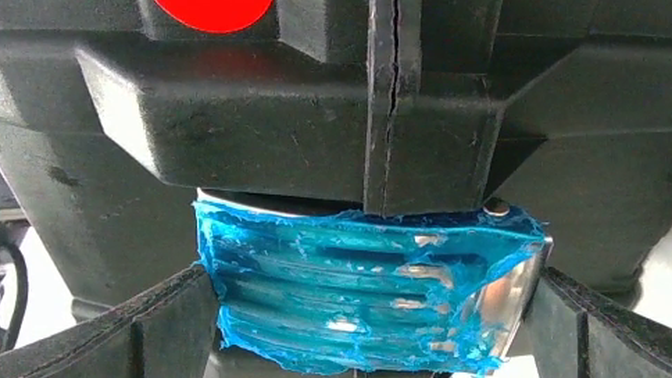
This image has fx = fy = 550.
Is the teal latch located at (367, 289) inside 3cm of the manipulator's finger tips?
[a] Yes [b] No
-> [a] Yes
